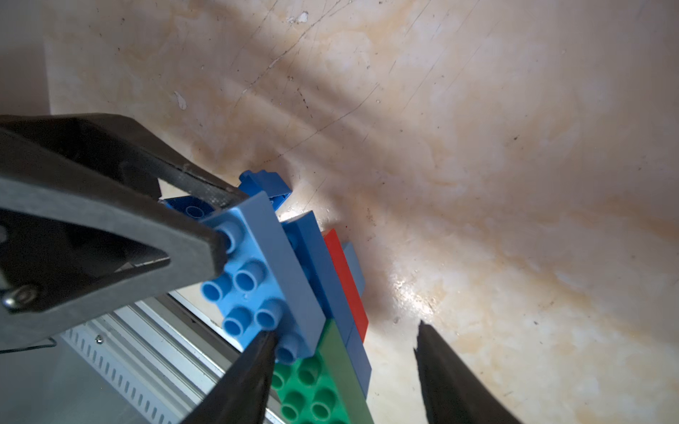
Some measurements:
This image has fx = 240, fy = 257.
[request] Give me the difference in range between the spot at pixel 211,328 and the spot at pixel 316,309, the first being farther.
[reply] Approx. 5.6 inches
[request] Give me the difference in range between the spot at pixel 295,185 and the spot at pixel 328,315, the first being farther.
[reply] Approx. 2.7 inches
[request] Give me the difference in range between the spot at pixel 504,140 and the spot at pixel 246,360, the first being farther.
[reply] Approx. 2.4 inches
